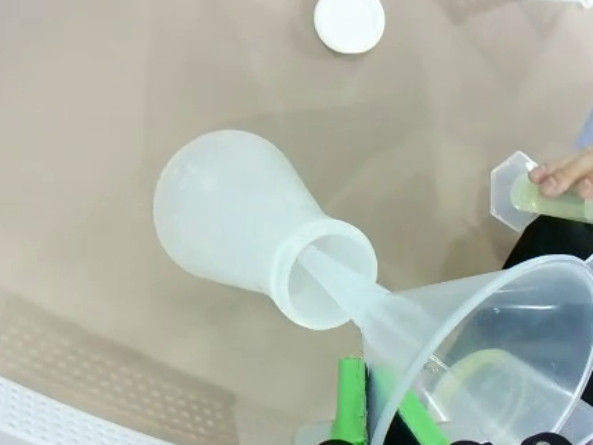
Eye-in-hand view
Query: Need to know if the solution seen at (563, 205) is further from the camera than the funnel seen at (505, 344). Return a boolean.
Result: true
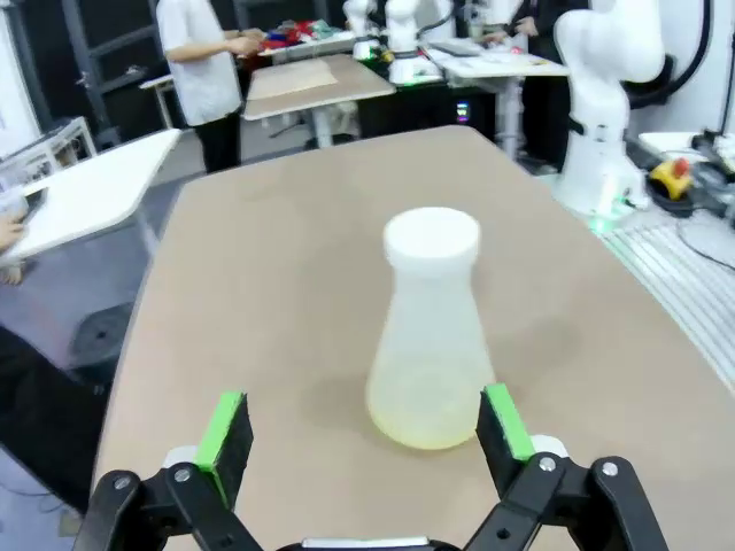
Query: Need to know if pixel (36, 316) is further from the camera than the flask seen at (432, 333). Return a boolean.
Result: true
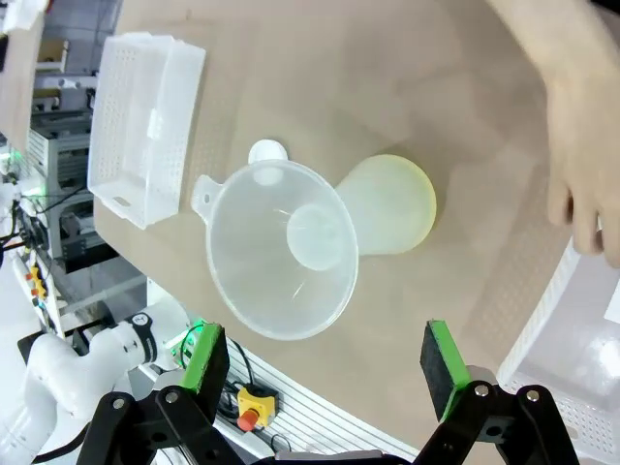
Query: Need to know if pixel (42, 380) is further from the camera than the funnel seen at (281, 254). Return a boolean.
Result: true
